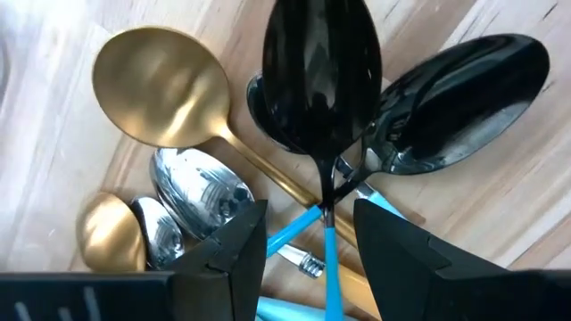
[request] Which way should I jog the tool to line it up with the gold spoon at pixel <165, 89>, left or right?
[reply] left
[request] How far forward along the gripper's axis does the gold spoon at pixel <165, 89> sit relative to the gripper's fingertips? Round it.
[reply] 1 inch
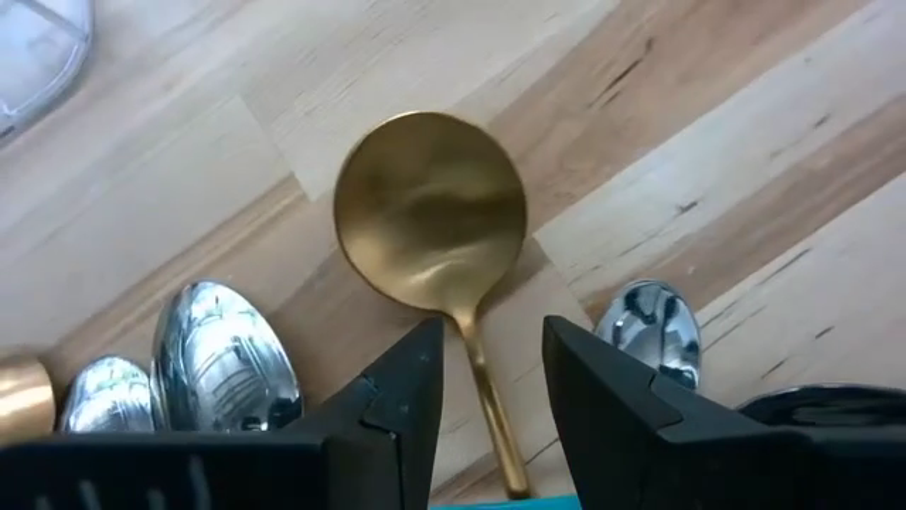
[request] Which way should I jog the tool to line it up with the gold spoon at pixel <432, 213>, left or right?
[reply] left
